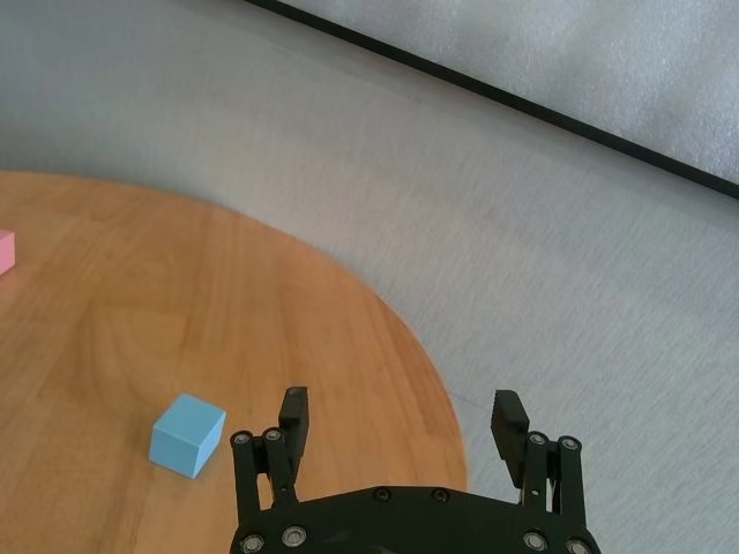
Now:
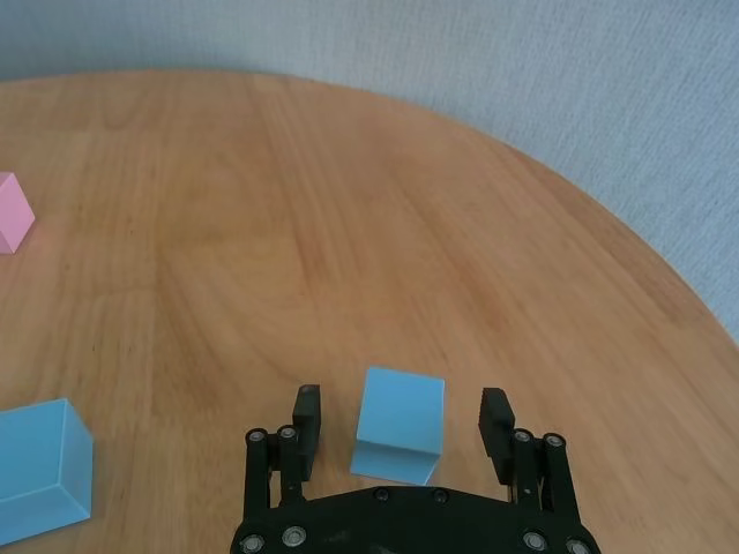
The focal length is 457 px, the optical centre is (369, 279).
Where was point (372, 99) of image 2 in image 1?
[294, 243]
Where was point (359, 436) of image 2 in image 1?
[155, 426]
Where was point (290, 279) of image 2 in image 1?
[170, 342]
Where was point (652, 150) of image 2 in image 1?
[489, 325]
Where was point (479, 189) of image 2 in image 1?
[338, 320]
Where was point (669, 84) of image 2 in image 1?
[496, 280]
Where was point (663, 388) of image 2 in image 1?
[393, 469]
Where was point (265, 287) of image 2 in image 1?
[150, 343]
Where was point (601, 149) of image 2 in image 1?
[453, 316]
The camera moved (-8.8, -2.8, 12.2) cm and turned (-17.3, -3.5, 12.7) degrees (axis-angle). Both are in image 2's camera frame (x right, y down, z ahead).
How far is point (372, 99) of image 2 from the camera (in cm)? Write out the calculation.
Same point in image 1: (294, 243)
Lens distortion: small
With the camera's turn undone = (294, 243) rotated by (17.3, 3.5, -12.7) degrees = (296, 114)
Shift in x = 296 - 372 = -76 px
Pixels from centre = 296 - 369 = -73 px
Depth = (focal length * move right - pixels from centre * move ahead) / shift = (457 * (-8.8) - (-73) * 12.2) / (-76) = (-4021.6 - (-890.6)) / (-76) = -3131 / (-76) = 41.2 cm
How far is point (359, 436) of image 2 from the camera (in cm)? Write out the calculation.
Same point in image 1: (155, 426)
Lens distortion: small
With the camera's turn undone = (155, 426) rotated by (17.3, 3.5, -12.7) degrees = (219, 319)
Shift in x = 219 - 359 = -140 px
Pixels from centre = 219 - 369 = -150 px
Depth = (focal length * move right - pixels from centre * move ahead) / shift = (457 * (-8.8) - (-150) * 12.2) / (-140) = (-4021.6 - (-1830)) / (-140) = -2191.6 / (-140) = 15.7 cm
